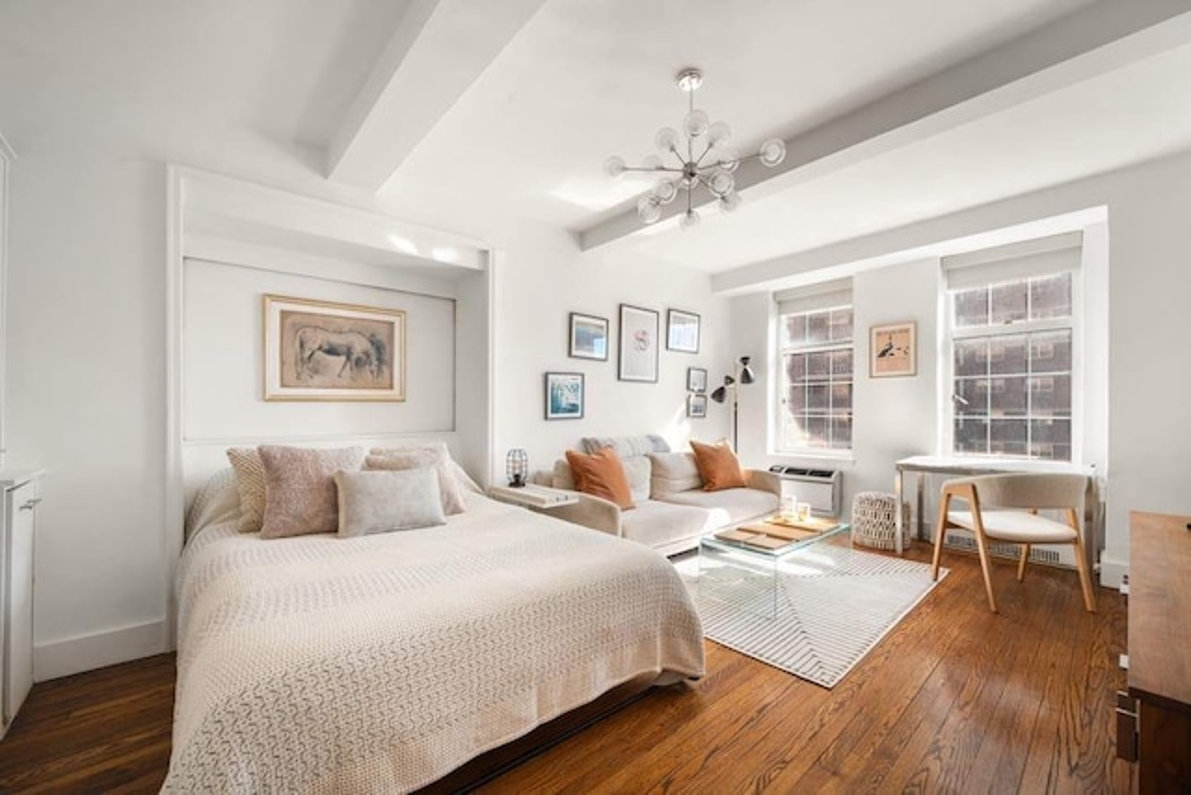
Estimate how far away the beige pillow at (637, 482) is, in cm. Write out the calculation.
Edges: (633, 455), (647, 501)
Real size ≈ 38.4 cm
Size in pixels = √((647 - 633)² + (501 - 455)²) = 48 px
Focal length ≈ 520 px
Distance from the camera = focal length × real size / size in pixels = 520 × 38.4 / 48 = 416.0 cm
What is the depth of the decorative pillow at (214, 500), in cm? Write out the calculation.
Edges: (230, 467), (183, 542)
Real size ≈ 44.3 cm
Size in pixels = √((230 - 183)² + (542 - 467)²) = 89 px
Distance from the camera = focal length × real size / size in pixels = 520 × 44.3 / 89 = 258.8 cm
